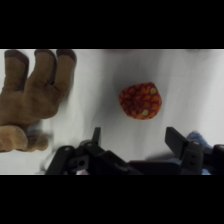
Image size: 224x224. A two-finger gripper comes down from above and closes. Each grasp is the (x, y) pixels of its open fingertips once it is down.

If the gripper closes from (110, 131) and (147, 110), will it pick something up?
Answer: No

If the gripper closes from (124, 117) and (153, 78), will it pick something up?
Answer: Yes

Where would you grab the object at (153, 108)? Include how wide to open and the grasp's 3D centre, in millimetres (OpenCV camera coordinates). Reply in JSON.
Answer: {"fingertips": [[127, 119], [153, 78]], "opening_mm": 90, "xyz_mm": [52, -26, 228]}

